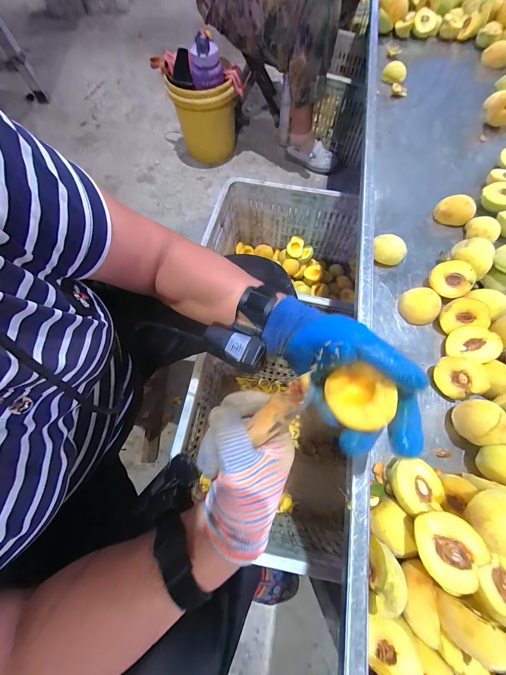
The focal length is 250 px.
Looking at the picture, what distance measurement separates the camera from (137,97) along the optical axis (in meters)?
1.418

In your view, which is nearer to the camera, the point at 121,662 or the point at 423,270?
the point at 121,662

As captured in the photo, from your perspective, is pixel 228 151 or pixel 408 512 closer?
pixel 408 512

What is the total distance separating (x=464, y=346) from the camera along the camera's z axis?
1.186 ft

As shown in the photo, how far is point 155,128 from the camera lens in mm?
1261

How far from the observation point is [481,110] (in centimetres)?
59.7

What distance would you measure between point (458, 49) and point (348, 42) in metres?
0.488

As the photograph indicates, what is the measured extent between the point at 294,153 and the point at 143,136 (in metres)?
0.799

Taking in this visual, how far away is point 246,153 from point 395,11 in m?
0.622

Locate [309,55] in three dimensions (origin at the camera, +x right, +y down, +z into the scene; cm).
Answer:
(18.0, -89.3, 78.2)

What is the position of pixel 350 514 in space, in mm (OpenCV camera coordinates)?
(103, 187, 260)

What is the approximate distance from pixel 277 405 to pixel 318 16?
1069mm

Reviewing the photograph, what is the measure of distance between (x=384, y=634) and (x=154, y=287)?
17.07 inches

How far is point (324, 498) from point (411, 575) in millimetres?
365

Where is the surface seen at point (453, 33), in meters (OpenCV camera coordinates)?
(0.583, -0.882, 0.717)

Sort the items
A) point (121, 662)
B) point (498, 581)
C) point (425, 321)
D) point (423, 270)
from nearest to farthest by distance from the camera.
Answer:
point (121, 662) < point (498, 581) < point (425, 321) < point (423, 270)

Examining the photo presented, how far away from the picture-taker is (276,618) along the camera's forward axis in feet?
1.833

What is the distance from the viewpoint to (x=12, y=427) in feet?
0.631

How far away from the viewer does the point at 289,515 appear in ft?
1.892

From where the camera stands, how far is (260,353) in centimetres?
24.6

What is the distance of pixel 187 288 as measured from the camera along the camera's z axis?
0.281 m

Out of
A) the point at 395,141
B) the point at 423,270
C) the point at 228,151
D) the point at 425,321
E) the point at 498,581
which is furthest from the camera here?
the point at 228,151

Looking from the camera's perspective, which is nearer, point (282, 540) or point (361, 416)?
point (361, 416)
